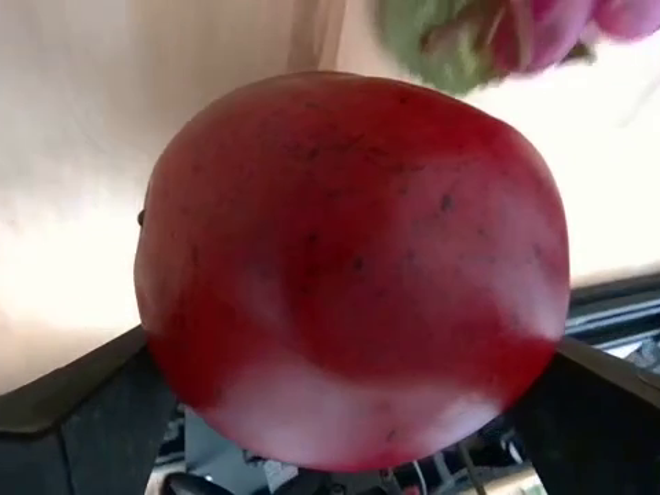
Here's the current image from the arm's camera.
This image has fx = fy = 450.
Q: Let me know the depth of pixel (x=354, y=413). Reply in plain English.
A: Pixel (x=354, y=413) sits about 2.7in away.
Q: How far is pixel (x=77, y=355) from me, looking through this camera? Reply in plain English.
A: Somewhere near 6.4in.
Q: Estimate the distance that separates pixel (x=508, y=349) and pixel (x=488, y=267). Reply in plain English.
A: Just about 0.6in.
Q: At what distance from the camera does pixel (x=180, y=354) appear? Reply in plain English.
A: Maybe 2.8in.
